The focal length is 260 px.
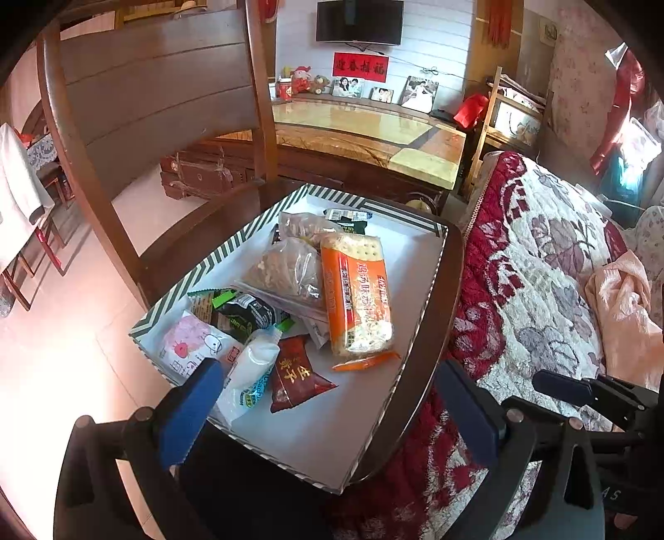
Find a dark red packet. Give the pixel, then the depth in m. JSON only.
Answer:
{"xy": [294, 378], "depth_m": 0.179}

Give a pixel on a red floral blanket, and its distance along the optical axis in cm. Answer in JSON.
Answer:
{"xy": [539, 270], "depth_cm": 34.2}

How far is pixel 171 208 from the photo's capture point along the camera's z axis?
46.25 inches

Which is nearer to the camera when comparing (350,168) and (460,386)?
(460,386)

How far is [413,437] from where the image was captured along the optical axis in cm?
19.3

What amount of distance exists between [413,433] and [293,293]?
0.17 meters

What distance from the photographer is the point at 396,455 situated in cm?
17.8

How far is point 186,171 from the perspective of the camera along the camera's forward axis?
100.5 centimetres

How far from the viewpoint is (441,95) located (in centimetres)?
135.0

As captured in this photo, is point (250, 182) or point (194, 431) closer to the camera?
point (194, 431)

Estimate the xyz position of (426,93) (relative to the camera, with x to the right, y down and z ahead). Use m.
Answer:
(0.731, -1.432, 1.385)

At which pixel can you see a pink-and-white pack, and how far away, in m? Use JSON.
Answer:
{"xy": [186, 344], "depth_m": 0.183}

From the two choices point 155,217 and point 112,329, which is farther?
point 155,217

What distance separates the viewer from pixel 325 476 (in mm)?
151

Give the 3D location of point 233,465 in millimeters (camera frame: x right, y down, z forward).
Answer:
(-75, 141, 155)

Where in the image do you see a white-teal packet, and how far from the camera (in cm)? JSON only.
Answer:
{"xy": [253, 374], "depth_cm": 16.5}

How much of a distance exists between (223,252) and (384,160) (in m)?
0.45

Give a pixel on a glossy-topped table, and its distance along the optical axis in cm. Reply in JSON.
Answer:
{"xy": [365, 128], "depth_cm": 73.6}

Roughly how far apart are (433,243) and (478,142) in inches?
50.39

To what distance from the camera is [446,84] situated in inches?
50.09

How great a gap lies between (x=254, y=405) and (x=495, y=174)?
0.64 m

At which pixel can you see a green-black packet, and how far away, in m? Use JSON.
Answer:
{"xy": [245, 312], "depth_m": 0.193}

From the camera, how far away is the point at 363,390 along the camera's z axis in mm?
201
